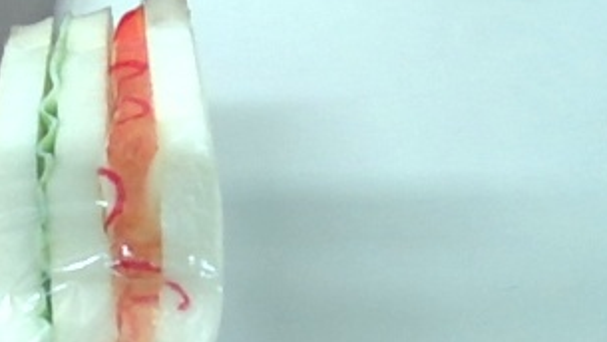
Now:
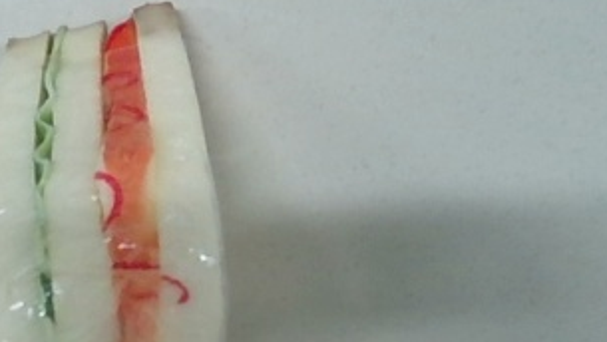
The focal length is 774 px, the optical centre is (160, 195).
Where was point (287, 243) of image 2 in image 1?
[540, 202]
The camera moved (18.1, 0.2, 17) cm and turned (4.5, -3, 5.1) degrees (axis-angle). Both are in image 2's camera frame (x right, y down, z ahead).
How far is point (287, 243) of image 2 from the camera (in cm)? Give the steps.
In image 1: (540, 202)
Lens distortion: small
Without the rotation = (540, 202) rotated by (-4.5, 3, -5.1) degrees = (594, 227)
Disparity in x = 594 − 287 = 307 px
Pixels from centre = 594 − 160 = 434 px
Depth = (focal length × move right − pixels from centre × move ahead) ÷ disparity = (774 × 18.1 − 434 × 17) ÷ 307 = (14009.4 − 7378) ÷ 307 = 6631.4 ÷ 307 = 21.6 cm
